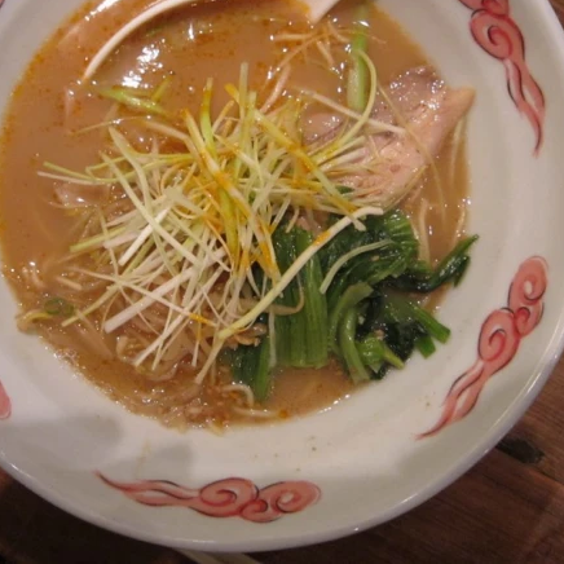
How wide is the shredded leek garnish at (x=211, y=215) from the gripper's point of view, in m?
Around 0.077 m.
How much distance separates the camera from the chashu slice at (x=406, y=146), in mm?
Around 264 mm.
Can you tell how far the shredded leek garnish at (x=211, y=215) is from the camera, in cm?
Around 24.9 cm.
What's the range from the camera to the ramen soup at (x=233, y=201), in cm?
Around 24.8 cm.
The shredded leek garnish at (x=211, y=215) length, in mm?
Around 114 mm.
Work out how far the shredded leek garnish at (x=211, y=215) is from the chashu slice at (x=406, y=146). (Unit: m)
Around 0.065 m.
